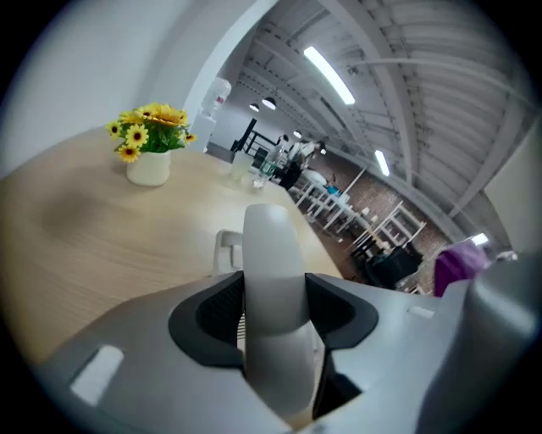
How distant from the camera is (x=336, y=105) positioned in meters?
2.636

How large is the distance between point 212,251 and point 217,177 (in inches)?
12.32

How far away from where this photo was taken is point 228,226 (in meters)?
0.288

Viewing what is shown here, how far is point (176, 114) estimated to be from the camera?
0.194 metres

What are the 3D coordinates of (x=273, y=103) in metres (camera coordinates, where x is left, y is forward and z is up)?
(-0.070, 3.301, 3.470)

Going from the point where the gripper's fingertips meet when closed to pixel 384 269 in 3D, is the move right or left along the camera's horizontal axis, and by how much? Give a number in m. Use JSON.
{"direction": "right", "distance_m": 1.729}

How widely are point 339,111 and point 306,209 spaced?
302.1 centimetres

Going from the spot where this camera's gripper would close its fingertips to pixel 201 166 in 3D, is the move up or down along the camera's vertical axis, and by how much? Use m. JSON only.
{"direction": "up", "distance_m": 0.231}

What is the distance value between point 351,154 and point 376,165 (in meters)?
1.199

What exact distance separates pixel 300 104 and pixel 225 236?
532.2cm

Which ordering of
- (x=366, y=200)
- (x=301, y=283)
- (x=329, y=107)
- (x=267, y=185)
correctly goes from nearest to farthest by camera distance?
(x=301, y=283)
(x=267, y=185)
(x=329, y=107)
(x=366, y=200)

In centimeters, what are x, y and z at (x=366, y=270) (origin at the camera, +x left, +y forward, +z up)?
(-143.5, 159.1, -86.8)

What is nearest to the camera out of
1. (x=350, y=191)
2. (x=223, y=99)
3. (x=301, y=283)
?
(x=301, y=283)

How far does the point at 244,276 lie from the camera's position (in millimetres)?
88

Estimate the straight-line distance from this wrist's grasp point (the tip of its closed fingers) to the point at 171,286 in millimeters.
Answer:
152

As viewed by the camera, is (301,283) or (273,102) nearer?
(301,283)

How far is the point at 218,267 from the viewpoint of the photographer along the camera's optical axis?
0.133 metres

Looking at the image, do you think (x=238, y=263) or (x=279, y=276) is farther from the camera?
(x=238, y=263)

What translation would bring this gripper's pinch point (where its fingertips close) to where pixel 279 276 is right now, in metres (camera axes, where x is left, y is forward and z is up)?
(0.003, -0.023, 0.008)

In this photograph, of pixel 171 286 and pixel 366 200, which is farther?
pixel 366 200

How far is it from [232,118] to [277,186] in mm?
5628

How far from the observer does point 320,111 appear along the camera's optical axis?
3548mm

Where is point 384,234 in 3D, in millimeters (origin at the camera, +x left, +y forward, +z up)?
(-3724, 3381, -679)

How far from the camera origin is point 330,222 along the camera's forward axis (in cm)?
320.2

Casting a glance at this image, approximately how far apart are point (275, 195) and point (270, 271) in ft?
1.863

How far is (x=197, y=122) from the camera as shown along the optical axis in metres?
1.136

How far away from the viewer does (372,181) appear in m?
4.131
